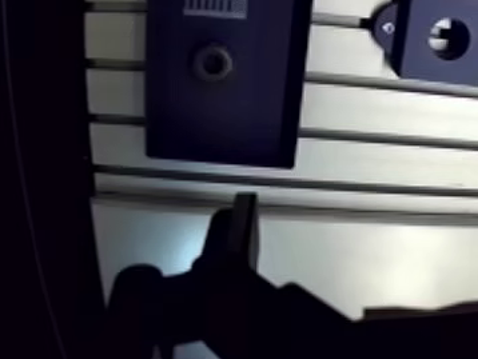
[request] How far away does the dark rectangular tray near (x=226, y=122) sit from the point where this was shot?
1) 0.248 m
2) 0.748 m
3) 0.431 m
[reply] 3)
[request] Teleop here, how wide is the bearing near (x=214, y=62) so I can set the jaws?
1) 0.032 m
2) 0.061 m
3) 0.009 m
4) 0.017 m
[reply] 1)
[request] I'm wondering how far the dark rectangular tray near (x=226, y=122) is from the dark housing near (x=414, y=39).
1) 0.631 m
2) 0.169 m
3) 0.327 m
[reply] 2)
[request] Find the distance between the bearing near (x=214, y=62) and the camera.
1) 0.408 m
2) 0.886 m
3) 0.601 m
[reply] 1)
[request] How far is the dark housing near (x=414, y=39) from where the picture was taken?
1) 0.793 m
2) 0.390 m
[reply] 2)
